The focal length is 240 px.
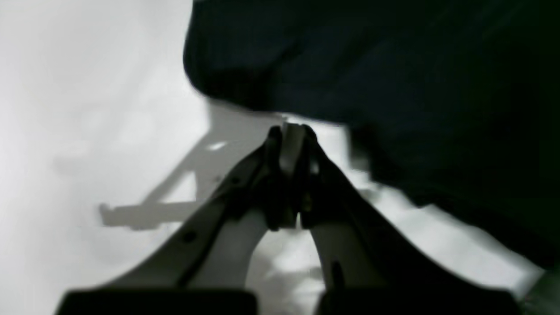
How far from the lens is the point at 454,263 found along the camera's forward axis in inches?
7.92

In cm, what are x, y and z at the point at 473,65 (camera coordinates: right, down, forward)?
(13.3, -6.3, 16.2)

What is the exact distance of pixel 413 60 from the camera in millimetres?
152

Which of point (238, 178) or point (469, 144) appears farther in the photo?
point (469, 144)

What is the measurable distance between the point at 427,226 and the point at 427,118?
0.087 meters

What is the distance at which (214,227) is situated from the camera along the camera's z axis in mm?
65

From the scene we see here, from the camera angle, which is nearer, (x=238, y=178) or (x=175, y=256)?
(x=175, y=256)

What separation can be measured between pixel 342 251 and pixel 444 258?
183 millimetres

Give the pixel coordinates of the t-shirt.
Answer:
(397,87)

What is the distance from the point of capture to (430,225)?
18.9 cm

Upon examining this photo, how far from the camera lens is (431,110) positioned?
16.2 cm

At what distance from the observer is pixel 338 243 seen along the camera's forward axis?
75 mm

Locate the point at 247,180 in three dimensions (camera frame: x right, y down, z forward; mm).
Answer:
(-12, 8, 86)

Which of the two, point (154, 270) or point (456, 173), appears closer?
point (154, 270)

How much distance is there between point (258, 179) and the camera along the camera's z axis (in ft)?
0.290

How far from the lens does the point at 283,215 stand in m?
0.099

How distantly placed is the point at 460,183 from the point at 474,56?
0.091m

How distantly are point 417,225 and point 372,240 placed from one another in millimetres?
155
